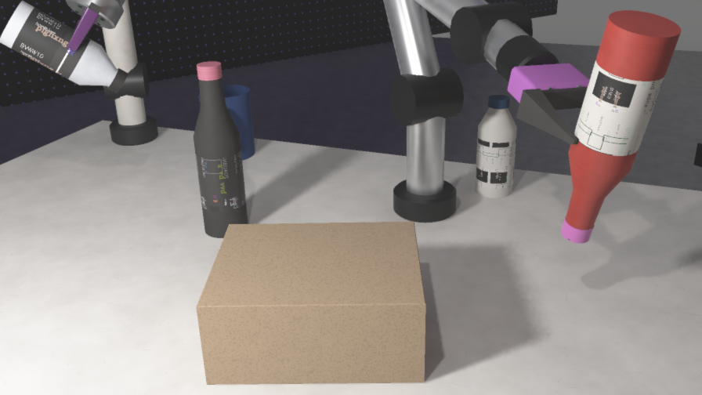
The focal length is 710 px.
[request] What's the camera-distance offset of the bottle near column 55, row 52 beyond the box near column 314, row 305? Tell me briefly.
[reply] Just about 22.5 centimeters.
[request] distance between the surface at column 284, row 270 and the bottle near column 55, row 52? Answer in a sentence.
[reply] They're about 42.2 centimeters apart.
[request] More than 60 centimeters between the camera and the surface at column 225, row 166?
[reply] yes
[request] What's the depth to the surface at column 322, row 244? Answer in a sentence.
[reply] It's 74.3 centimeters away.
